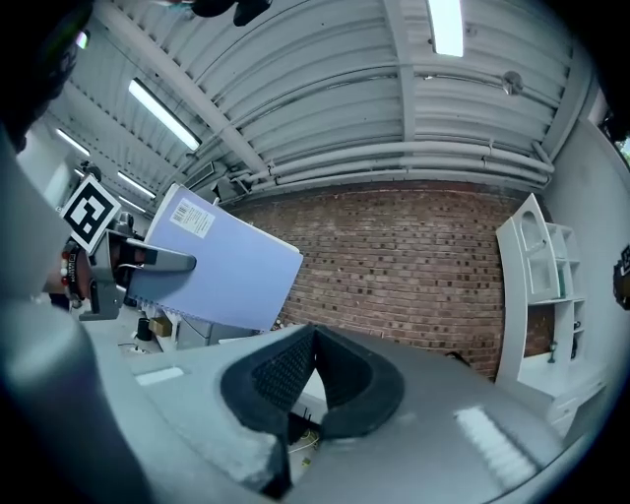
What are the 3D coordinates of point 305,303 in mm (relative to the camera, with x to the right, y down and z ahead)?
(-87, 484, 1346)

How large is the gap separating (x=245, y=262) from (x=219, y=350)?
7.17 inches

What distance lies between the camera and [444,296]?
0.910 m

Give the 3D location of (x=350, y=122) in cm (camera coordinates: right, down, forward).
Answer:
(37.1, -133.8, 122.8)

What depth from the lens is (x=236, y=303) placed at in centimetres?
22.3

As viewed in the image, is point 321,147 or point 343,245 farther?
point 321,147

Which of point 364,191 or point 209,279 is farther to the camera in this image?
point 364,191

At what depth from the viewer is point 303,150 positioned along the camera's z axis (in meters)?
1.669

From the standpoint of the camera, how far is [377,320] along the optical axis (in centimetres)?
106.3

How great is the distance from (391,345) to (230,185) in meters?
2.665

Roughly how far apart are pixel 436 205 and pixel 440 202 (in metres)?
0.060

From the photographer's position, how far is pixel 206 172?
1893mm

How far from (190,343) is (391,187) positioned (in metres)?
2.453

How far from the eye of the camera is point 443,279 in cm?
95.6

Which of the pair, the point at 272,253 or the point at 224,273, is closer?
the point at 224,273

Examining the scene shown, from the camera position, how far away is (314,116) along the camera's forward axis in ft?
4.073

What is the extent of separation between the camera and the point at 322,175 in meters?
1.568

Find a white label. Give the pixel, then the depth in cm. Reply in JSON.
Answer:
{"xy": [192, 219], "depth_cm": 18.2}
